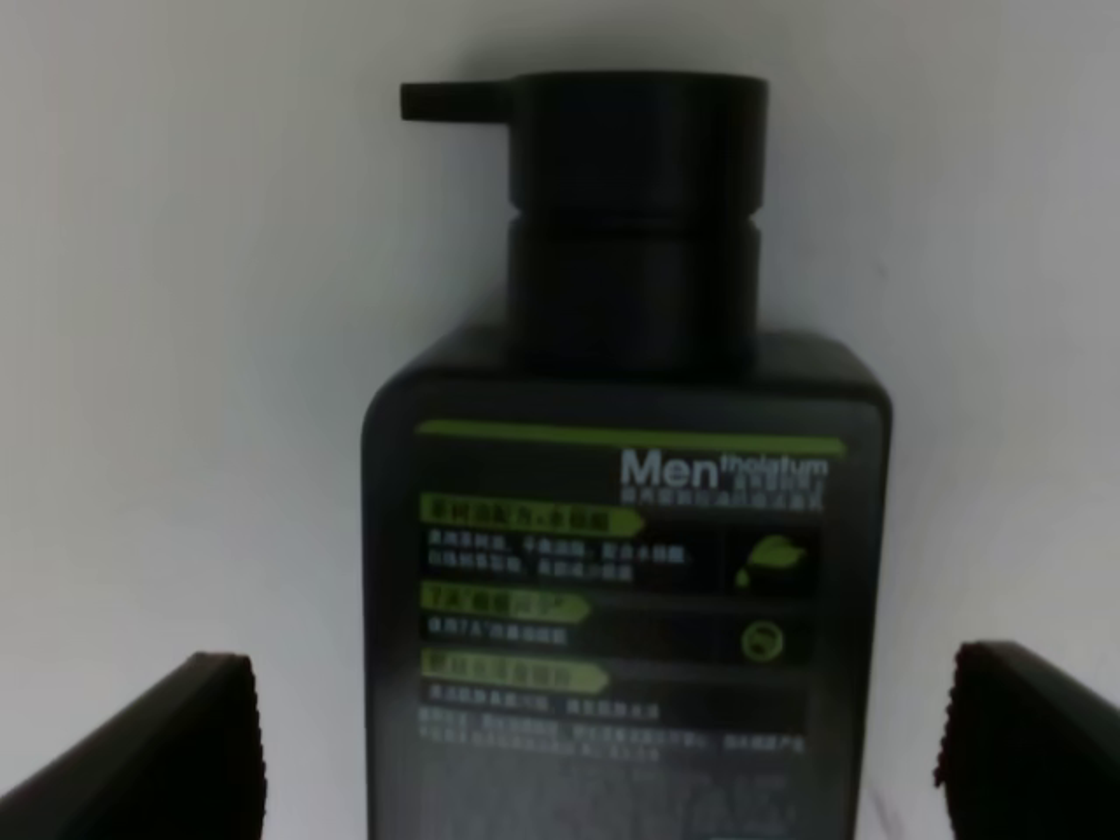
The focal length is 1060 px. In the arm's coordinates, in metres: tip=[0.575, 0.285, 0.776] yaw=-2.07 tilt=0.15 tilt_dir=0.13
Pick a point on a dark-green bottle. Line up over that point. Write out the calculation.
Dark-green bottle: pixel (620, 578)
Spot straight below the gripper: (601, 658)
Gap right in the picture ≈ 0.002 m
Gap up in the picture ≈ 0.010 m
Picture right, in the arm's axes = (cos(yaw), sin(yaw)) = (cos(-2.07), sin(-2.07)) = (-0.479, -0.878)
Picture up, in the arm's axes = (-sin(yaw), cos(yaw)) = (0.878, -0.479)
Move = gap right × picture right + gap up × picture up = 0.002 × (-0.479, -0.878) + 0.010 × (0.878, -0.479) = (0.008, -0.007) m
New position = tip + move = (0.575, 0.285) + (0.008, -0.007) = (0.583, 0.278) m
Length of the move = √(0.008² + (-0.007)²) = 0.011 m
Lined up before the move (within 0.02 m)? 0.011 < 0.02, so yes
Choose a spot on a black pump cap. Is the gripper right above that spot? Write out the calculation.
Black pump cap: pixel (634, 212)
Spot straight below the gripper: (601, 658)
Gap right in the picture ≈ 0.003 m
Gap up in the picture ≈ 0.053 m
Picture right, in the arm's axes = (cos(yaw), sin(yaw)) = (cos(-2.07), sin(-2.07)) = (-0.479, -0.878)
Picture up, in the arm's axes = (-sin(yaw), cos(yaw)) = (0.878, -0.479)
Move = gap right × picture right + gap up × picture up = 0.003 × (-0.479, -0.878) + 0.053 × (0.878, -0.479) = (0.045, -0.028) m
New position = tip + move = (0.575, 0.285) + (0.045, -0.028) = (0.620, 0.257) m
Length of the move = √(0.045² + (-0.028)²) = 0.053 m
Lined up (within 0.02 m)? 0.053 ≥ 0.02, so no
